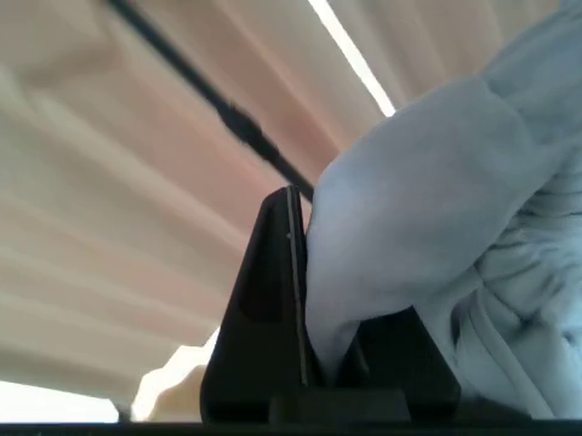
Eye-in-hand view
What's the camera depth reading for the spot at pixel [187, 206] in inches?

30.4 inches

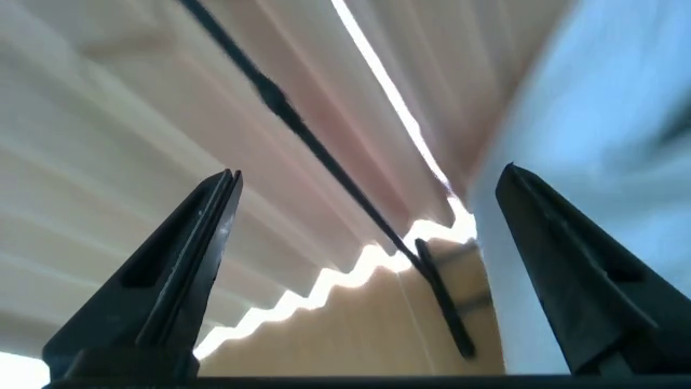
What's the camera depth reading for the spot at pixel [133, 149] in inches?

26.5 inches

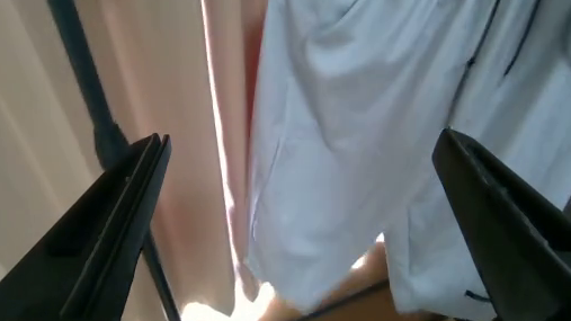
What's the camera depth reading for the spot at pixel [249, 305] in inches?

41.4 inches

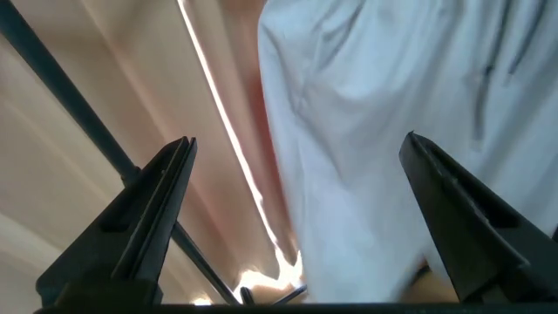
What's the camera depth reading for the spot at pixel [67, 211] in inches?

20.0 inches

